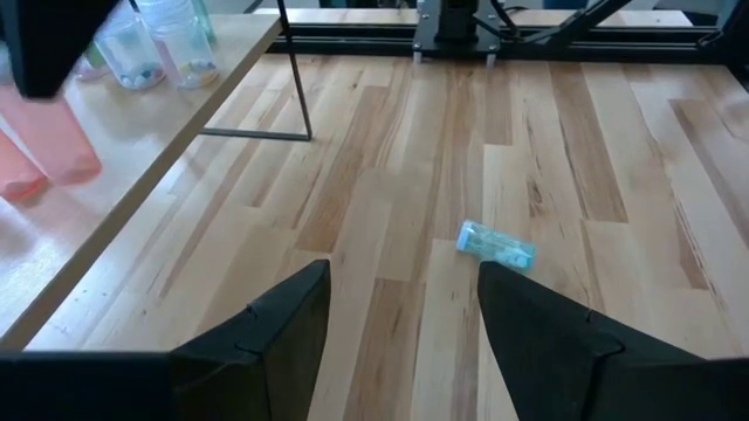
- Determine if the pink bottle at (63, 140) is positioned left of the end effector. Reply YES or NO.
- YES
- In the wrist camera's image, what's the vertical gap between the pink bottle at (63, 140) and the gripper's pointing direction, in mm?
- up by 24 mm
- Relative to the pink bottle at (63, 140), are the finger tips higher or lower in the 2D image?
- lower
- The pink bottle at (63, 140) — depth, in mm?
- around 201 mm
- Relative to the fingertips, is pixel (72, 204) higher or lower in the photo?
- higher
